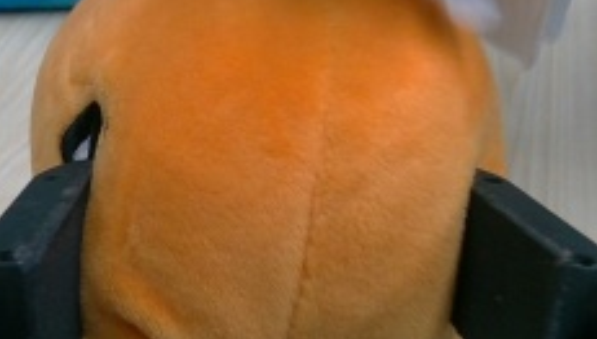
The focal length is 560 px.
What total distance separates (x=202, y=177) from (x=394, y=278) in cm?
2.9

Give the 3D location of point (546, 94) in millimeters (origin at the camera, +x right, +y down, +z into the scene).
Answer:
(109, -34, 268)

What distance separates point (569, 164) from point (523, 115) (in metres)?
0.030

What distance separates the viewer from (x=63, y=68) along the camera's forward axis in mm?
90

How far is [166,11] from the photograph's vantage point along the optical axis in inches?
3.18

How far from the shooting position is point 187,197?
0.238 ft

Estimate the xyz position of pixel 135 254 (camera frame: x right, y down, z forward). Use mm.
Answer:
(-22, 12, 74)

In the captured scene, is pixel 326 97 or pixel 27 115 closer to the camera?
pixel 326 97

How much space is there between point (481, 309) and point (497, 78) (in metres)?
0.206

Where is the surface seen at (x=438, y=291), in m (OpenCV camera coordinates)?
(0.020, 0.018, 0.085)

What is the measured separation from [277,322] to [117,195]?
1.08 inches

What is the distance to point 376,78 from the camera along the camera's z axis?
0.078 meters

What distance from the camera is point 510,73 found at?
0.907ft

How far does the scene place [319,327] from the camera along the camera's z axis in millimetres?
75

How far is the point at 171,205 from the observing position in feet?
0.239

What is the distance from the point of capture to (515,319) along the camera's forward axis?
81mm

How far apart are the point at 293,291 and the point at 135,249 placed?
0.86 inches

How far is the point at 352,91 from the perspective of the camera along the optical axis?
0.251 feet

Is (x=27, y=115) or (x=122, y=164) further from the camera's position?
(x=27, y=115)
